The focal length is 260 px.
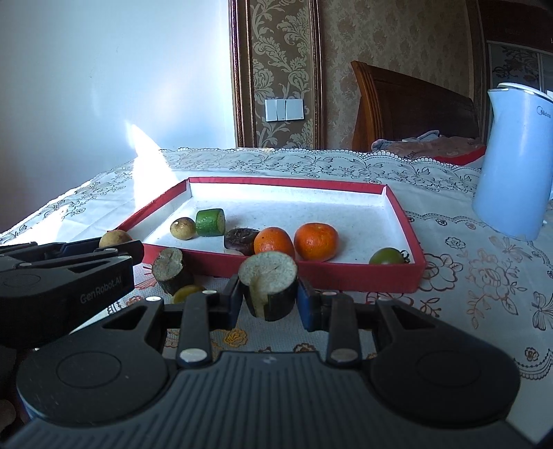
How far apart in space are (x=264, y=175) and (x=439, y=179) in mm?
387

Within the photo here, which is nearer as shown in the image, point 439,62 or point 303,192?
point 303,192

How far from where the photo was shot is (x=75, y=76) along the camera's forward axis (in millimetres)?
626

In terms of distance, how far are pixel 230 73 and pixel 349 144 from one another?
2.360ft

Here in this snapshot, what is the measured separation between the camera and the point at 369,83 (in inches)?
42.00

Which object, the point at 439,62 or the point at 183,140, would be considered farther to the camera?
the point at 439,62

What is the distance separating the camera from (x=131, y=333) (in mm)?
60

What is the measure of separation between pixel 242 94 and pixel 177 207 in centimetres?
66.1

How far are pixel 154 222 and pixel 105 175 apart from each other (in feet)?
1.342

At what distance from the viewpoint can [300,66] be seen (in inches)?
36.48

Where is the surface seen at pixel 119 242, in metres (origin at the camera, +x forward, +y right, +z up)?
(0.173, -0.114, -0.018)

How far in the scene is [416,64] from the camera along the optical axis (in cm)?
128.3

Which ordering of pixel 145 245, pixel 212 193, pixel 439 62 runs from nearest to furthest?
pixel 145 245, pixel 212 193, pixel 439 62

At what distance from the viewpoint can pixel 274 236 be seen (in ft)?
0.733

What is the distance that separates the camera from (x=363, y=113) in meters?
1.134

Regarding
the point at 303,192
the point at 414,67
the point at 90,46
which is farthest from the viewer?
the point at 414,67

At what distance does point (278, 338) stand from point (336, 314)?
0.115 m

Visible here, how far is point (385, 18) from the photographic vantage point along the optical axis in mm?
1046

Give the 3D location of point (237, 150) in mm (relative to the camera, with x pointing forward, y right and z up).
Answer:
(697, -87, 190)

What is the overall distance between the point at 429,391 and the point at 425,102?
5.893 feet

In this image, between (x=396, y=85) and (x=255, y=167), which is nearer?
(x=255, y=167)

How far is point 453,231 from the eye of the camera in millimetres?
282

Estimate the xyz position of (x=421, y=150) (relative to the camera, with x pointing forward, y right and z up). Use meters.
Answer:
(1.018, 0.707, 0.322)
